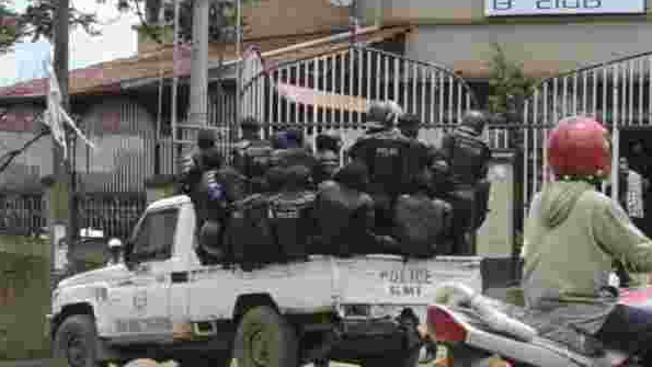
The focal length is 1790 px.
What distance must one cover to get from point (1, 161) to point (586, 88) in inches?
456

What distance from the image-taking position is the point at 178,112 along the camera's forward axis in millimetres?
30293

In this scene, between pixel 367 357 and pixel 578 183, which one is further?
pixel 367 357

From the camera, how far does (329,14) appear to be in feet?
104

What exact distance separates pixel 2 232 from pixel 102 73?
458 cm

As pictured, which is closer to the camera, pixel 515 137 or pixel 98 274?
pixel 98 274

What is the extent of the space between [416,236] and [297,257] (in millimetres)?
1100

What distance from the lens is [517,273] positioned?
72.0 ft

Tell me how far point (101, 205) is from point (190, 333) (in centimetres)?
997

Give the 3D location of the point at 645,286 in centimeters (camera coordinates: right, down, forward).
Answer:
(145, 47, 813)

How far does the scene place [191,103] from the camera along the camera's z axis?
23.1 meters

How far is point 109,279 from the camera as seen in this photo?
60.5ft

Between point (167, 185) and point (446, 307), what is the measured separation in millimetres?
18378

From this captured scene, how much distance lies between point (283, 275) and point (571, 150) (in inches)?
332

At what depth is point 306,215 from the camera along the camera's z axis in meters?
15.9

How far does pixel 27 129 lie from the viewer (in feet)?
107

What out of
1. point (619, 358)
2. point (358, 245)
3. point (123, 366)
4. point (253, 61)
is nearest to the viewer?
point (619, 358)

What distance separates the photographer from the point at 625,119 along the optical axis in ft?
79.9

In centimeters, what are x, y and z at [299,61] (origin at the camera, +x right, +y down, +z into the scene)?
(-35, -162, 2392)

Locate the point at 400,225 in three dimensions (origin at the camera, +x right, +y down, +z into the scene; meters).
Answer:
(0.66, 0.37, 15.99)

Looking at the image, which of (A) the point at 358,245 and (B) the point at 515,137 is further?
(B) the point at 515,137

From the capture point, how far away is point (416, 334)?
637 inches

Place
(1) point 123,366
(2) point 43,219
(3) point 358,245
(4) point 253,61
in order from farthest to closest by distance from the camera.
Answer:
(2) point 43,219 > (4) point 253,61 > (1) point 123,366 > (3) point 358,245
